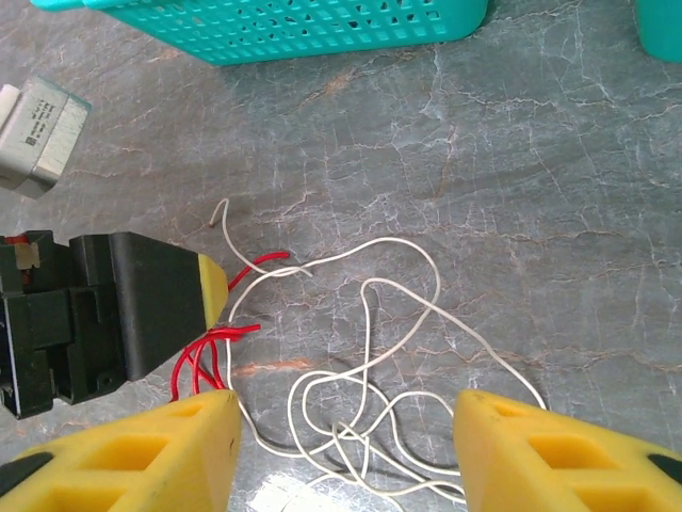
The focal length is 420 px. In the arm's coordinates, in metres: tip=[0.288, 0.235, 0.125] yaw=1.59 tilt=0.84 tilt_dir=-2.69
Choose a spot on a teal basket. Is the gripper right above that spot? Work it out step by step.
Teal basket: pixel (224, 32)
Where the gripper would land: (447, 392)
Error right in the image ~ -0.103 m
Error up in the image ~ 0.196 m
Image right, in the arm's axes = (cos(yaw), sin(yaw)) = (cos(1.59), sin(1.59)) = (-0.019, 1.000)
Image up, in the arm's axes = (-sin(yaw), cos(yaw)) = (-1.000, -0.019)
Move = error right * image right + error up * image up = -0.103 * (-0.019, 1.000) + 0.196 * (-1.000, -0.019) = (-0.194, -0.107) m
Goal = tip + move = (0.288, 0.235) + (-0.194, -0.107) = (0.094, 0.128) m
Length of the move = sqrt((-0.194)**2 + (-0.107)**2) = 0.222 m
Lined up (within 0.02 m)? 0.222 >= 0.02, so no
